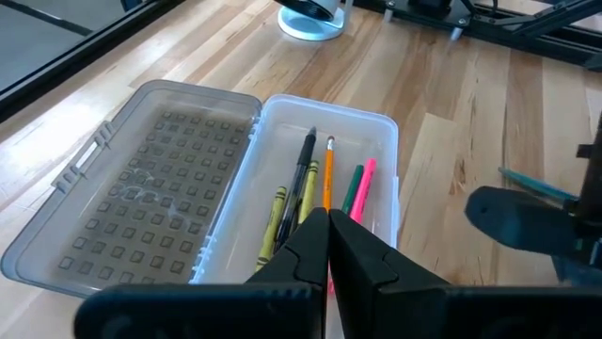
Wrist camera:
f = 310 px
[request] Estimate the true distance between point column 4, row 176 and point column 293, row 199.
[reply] About 10.7 inches
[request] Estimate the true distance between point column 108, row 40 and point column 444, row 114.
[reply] About 17.8 inches
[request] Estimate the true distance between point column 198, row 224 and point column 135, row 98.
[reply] About 6.3 inches
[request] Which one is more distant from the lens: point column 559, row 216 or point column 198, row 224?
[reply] Point column 198, row 224
